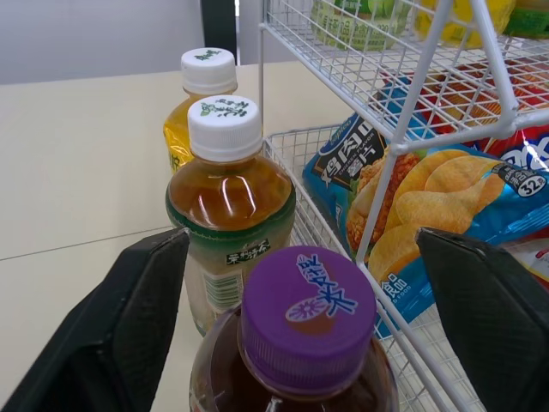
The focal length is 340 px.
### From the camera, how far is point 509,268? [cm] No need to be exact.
7cm.

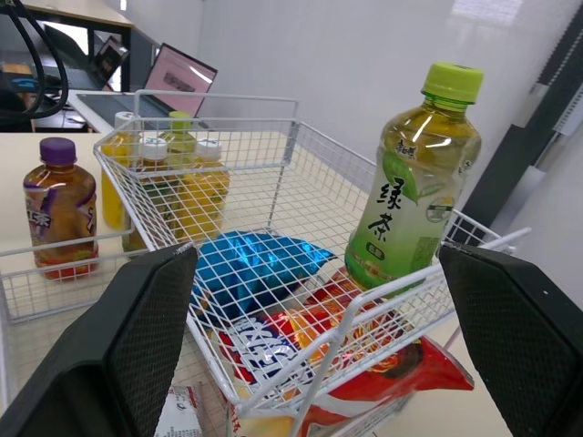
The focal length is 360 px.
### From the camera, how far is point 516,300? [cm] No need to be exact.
7cm.

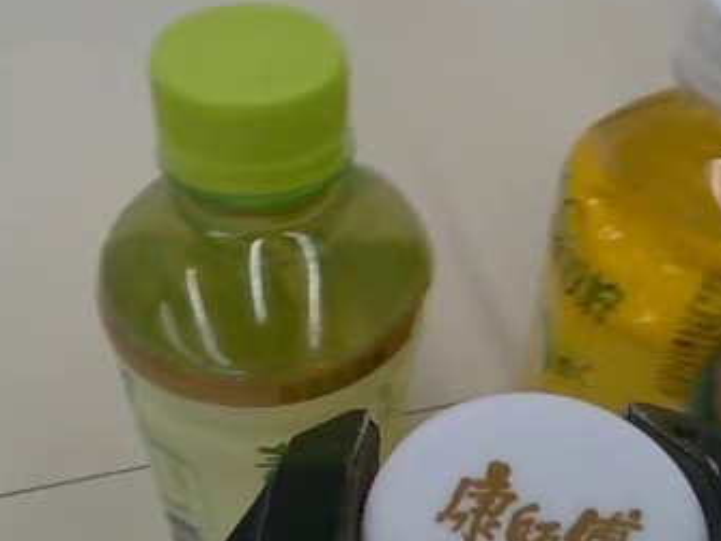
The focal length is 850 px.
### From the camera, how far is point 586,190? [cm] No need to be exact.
17cm.

